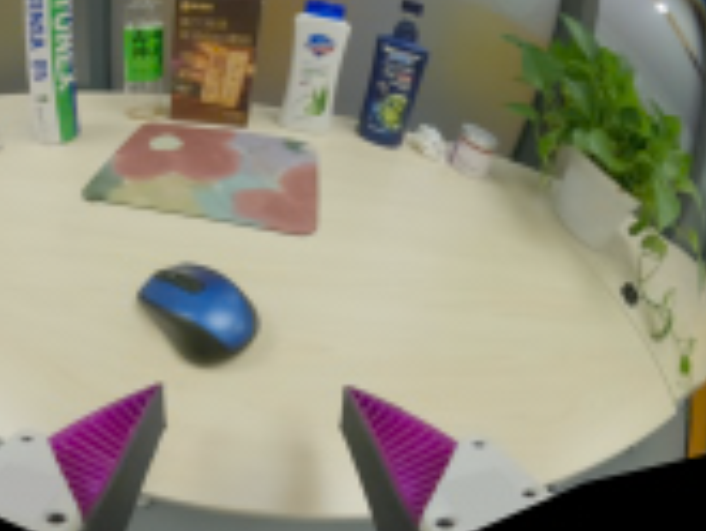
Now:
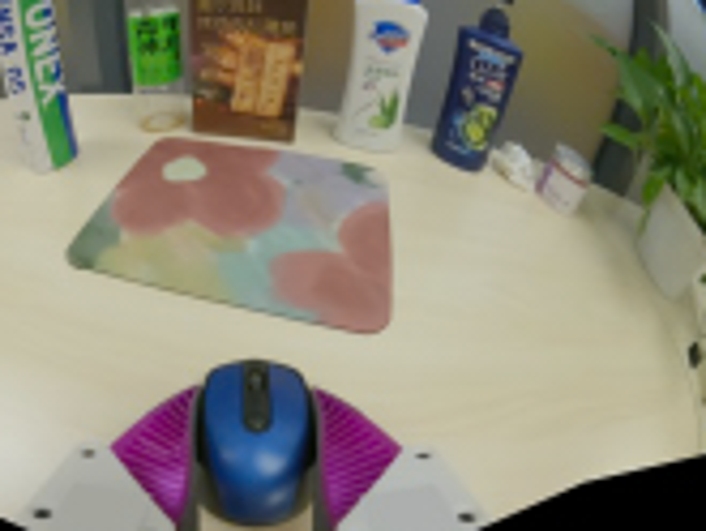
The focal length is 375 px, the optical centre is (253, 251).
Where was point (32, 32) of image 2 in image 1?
[57, 33]
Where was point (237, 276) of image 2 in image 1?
[208, 202]
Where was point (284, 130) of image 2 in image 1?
[240, 117]
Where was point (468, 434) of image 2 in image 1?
[380, 298]
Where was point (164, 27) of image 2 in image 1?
[153, 37]
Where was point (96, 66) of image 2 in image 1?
[87, 67]
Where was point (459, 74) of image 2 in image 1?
[377, 72]
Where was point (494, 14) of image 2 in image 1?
[405, 25]
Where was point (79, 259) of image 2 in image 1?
[93, 195]
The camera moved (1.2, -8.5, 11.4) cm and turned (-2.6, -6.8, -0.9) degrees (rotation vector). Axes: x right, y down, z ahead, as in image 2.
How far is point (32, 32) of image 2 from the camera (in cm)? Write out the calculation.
Match in image 1: (57, 33)
Lens distortion: too large to triangulate
Estimated depth ≈ 26.1 cm
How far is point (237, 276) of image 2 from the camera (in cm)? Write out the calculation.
Match in image 1: (208, 202)
Lens distortion: small
Corrected for the turn = (208, 202) rotated by (2.6, 6.8, 0.9) degrees = (253, 185)
Disparity in y = 185 - 276 = -91 px
Pixels from centre = 185 - 251 = -66 px
Depth = (focal length × move down - pixels from centre × move ahead) / disparity = (375 × (-8.5) - (-66) × 11.4) / (-91) = (-3187.5 - (-752.4)) / (-91) = -2435.1 / (-91) = 26.8 cm
